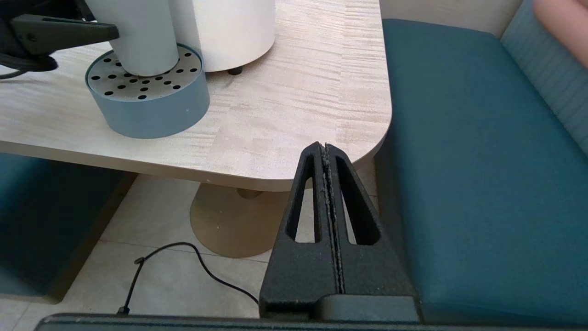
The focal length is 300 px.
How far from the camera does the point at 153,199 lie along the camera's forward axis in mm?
1093

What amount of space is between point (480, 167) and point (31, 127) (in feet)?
2.646

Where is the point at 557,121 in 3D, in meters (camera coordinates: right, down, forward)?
(0.741, -0.128, 0.828)

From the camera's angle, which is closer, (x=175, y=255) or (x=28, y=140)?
(x=28, y=140)

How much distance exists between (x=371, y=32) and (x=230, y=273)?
2.548 ft

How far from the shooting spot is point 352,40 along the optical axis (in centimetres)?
44.3

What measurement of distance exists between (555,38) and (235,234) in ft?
3.928

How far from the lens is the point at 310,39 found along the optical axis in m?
0.452

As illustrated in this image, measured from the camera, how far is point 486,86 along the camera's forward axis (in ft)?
2.975

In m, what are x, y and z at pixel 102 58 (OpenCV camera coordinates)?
(-0.210, -0.120, 0.324)

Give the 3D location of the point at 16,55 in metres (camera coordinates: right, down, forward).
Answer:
(-0.240, -0.096, 0.257)

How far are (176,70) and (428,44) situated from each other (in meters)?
1.024

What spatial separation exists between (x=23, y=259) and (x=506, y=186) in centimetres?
112.6

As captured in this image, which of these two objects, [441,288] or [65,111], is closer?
[65,111]

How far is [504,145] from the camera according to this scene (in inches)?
29.06

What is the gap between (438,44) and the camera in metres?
1.067

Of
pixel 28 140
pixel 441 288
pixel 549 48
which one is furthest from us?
pixel 549 48

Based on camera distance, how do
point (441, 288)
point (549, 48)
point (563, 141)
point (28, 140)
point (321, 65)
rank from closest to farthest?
1. point (28, 140)
2. point (321, 65)
3. point (441, 288)
4. point (563, 141)
5. point (549, 48)

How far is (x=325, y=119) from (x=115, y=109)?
8.30 inches

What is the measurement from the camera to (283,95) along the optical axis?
14.20 inches

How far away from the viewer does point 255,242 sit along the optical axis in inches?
39.20

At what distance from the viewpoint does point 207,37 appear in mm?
351

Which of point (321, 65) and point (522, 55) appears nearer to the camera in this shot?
point (321, 65)
